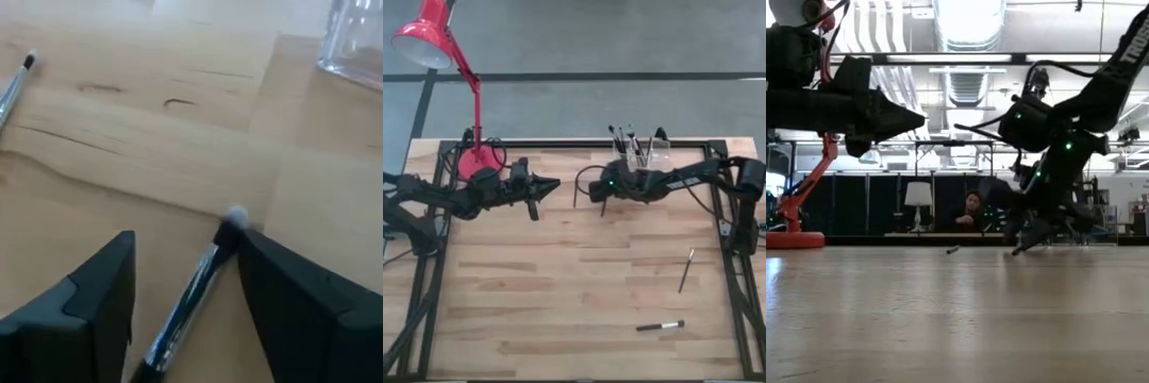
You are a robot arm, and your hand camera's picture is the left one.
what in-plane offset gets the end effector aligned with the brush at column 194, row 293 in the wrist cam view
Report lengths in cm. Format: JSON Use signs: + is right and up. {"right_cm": 0.0, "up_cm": -1.4}
